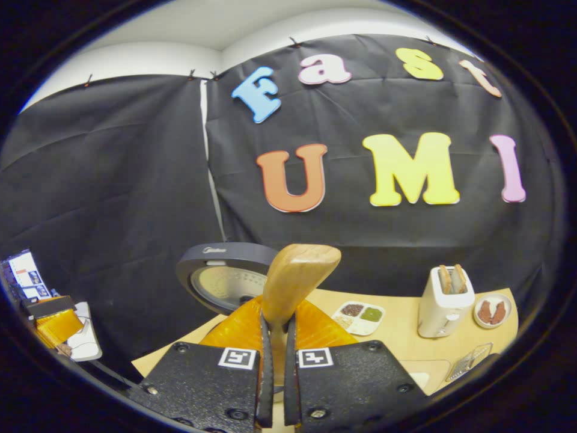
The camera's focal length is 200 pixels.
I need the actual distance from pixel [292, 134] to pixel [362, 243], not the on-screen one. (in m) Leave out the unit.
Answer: 0.587
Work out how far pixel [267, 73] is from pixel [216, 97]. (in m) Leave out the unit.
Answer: 0.291
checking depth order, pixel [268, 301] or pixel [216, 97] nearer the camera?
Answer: pixel [268, 301]
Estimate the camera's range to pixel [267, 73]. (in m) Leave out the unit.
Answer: 0.710
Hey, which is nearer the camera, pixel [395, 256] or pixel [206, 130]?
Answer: pixel [395, 256]
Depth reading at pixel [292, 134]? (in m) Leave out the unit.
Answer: 0.768
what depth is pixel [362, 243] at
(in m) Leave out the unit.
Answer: 0.720
